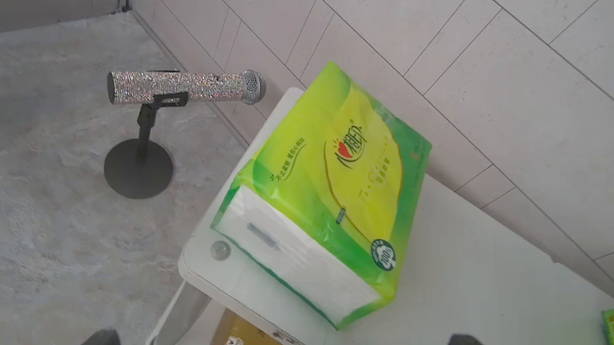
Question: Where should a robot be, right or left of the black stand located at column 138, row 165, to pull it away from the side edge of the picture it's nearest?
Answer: right

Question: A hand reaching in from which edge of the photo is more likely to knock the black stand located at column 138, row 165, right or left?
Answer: left

